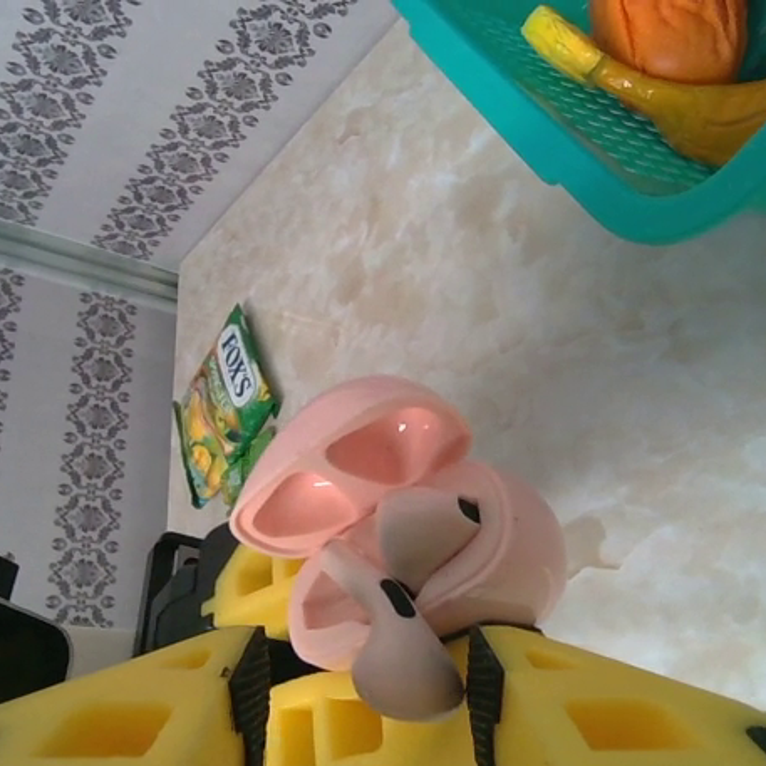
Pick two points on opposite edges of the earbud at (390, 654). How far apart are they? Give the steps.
Actual size ~ 3.2 cm
Endpoints: (323, 548), (431, 718)
Apparent size = sqrt((431 - 323)**2 + (718 - 548)**2) = 201 px
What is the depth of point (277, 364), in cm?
58.3
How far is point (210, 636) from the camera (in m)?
0.085
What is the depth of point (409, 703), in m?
0.091
